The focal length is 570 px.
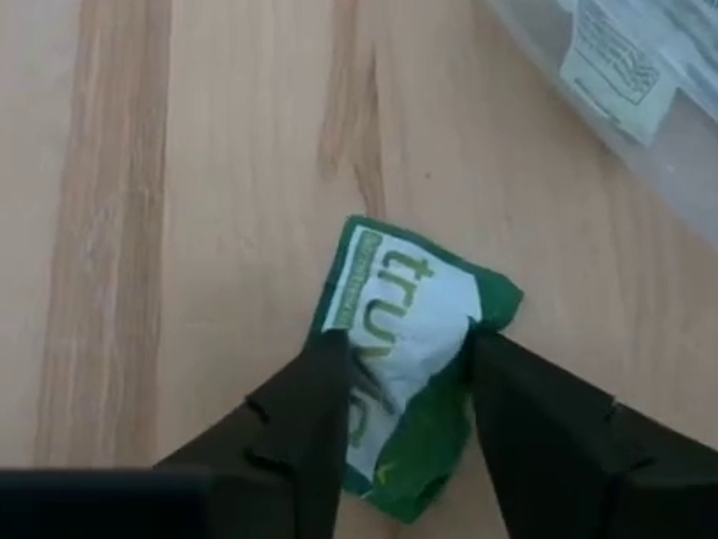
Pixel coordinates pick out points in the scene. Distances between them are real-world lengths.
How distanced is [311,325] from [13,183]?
6.9cm

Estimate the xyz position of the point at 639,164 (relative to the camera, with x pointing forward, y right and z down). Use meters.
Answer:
(0.112, 0.056, -0.021)

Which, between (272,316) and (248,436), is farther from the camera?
(272,316)

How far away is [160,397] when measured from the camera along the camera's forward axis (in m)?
0.11

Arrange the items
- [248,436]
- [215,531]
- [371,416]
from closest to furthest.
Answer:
[215,531] < [248,436] < [371,416]

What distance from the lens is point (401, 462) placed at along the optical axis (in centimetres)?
10.1

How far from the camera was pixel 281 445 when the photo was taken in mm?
63

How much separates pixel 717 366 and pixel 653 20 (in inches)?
2.78

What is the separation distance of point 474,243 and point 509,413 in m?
0.04

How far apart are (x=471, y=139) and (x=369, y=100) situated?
0.02 metres

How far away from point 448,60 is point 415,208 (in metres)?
0.03

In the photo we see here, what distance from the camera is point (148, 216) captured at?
11.4 centimetres

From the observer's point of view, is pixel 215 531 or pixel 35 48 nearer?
pixel 215 531

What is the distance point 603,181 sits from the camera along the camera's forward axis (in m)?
0.11

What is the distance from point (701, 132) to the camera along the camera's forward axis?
11.3 centimetres

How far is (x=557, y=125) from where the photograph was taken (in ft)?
0.37

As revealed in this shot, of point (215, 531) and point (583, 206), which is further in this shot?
point (583, 206)

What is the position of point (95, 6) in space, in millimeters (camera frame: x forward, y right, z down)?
(122, -58, -58)

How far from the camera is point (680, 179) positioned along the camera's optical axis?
0.366 feet

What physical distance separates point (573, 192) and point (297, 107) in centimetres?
5.8

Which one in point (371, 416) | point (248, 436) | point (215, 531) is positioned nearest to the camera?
point (215, 531)

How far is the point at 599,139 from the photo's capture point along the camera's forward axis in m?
0.11

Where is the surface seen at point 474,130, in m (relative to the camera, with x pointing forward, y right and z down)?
(0.114, 0.023, -0.028)
